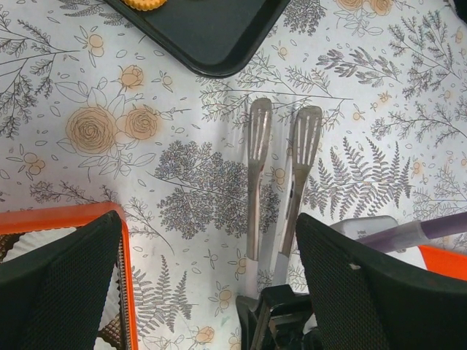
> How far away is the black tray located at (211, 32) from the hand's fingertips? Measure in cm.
19.5 centimetres
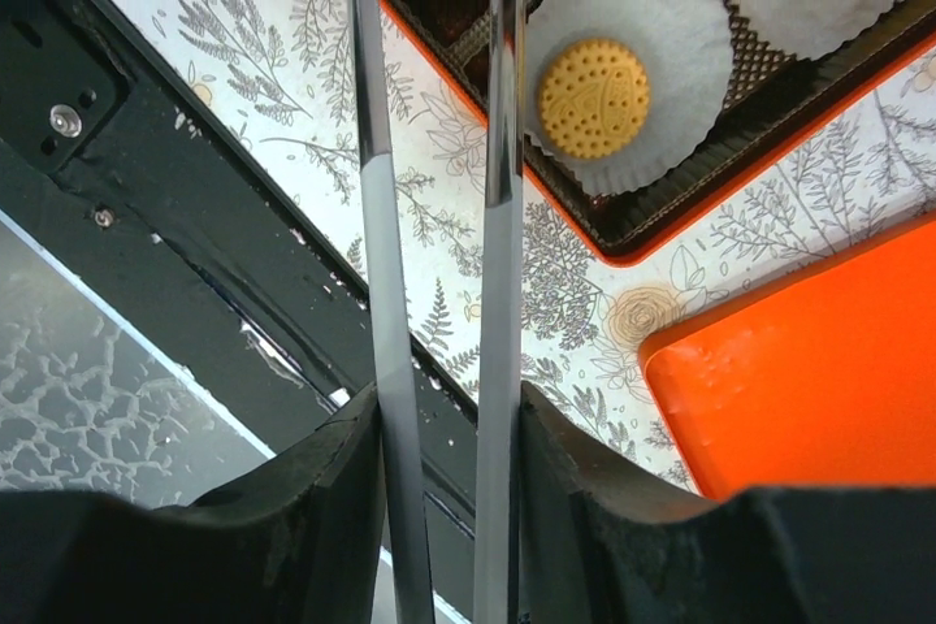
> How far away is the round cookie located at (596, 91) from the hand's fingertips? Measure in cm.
15.9 centimetres
